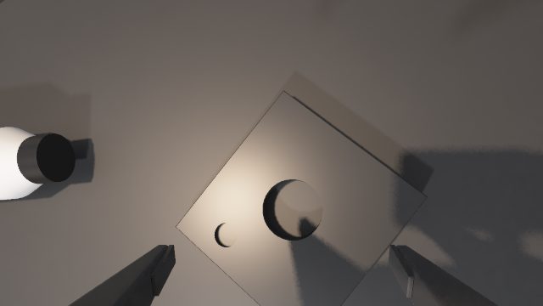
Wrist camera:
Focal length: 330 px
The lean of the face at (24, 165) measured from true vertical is 70°.
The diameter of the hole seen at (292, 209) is 33 mm.
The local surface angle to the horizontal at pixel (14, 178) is 51°.
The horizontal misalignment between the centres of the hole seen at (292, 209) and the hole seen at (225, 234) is 40 mm.
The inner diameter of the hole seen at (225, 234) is 14 mm.
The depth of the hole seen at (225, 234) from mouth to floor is 4 mm.
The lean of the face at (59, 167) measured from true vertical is 0°.
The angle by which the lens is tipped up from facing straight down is 12°.
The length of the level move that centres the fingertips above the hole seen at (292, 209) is 11 mm.
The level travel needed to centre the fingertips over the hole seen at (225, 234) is 44 mm.
